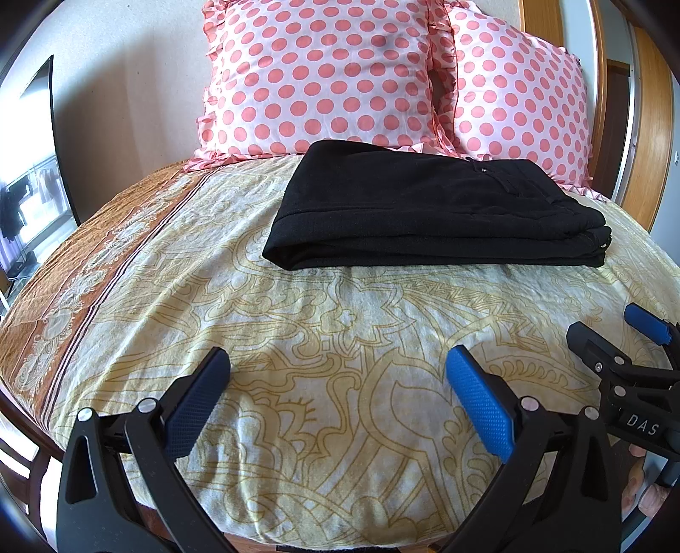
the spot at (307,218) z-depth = 158 mm
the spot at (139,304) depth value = 137 mm
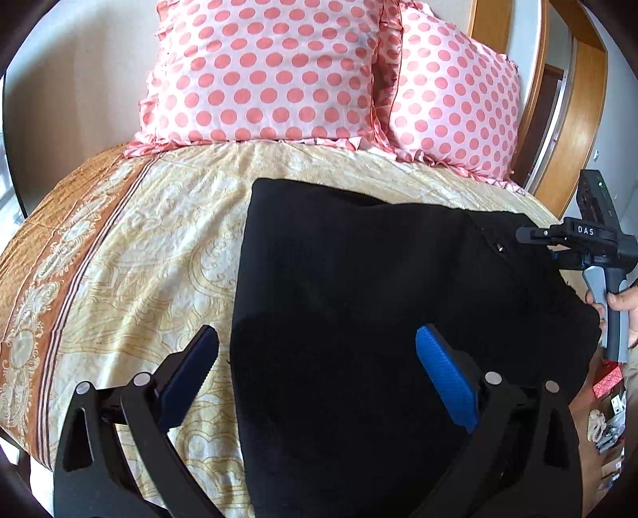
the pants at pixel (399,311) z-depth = 147 mm
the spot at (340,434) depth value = 95 mm
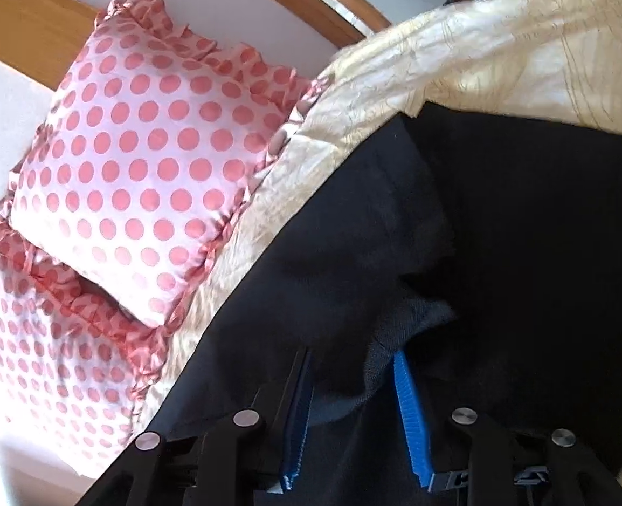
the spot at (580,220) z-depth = 85 mm
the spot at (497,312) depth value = 100 mm
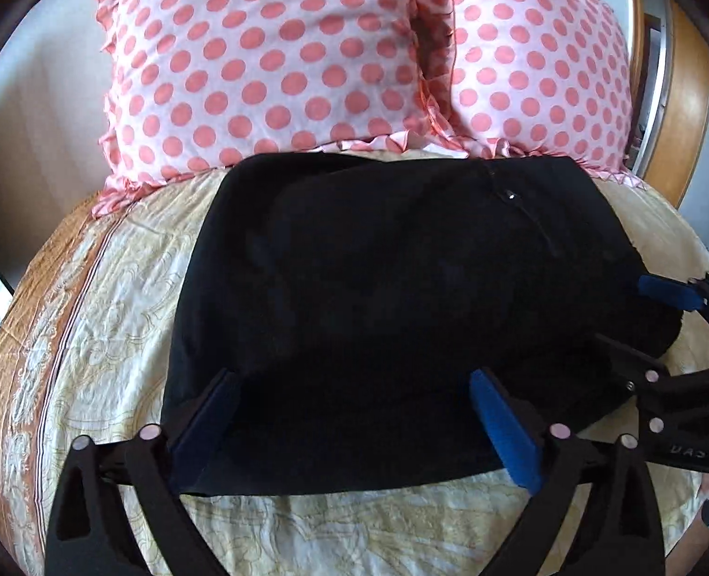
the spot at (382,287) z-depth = 136 mm
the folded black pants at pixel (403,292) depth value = 133 mm
